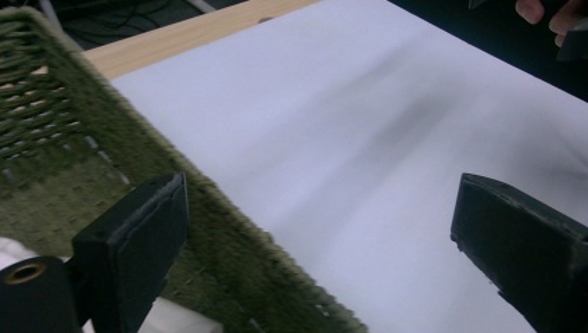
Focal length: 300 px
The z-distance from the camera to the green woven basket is 27.3cm.
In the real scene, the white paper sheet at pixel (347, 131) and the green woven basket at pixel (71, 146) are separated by 28.2cm, point to point.
